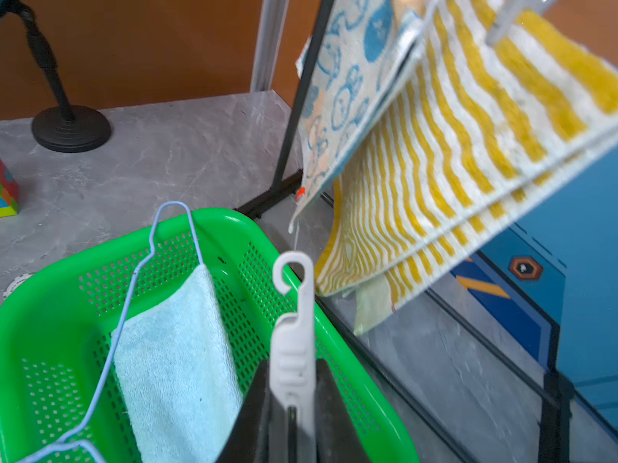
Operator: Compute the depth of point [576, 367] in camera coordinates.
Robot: 0.478 m
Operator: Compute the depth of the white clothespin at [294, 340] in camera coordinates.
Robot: 0.076 m
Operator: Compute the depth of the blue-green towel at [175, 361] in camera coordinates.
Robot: 0.280 m
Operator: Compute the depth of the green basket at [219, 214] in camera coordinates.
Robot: 0.338 m
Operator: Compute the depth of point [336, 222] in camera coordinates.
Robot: 0.520 m
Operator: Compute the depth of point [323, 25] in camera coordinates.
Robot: 0.302 m
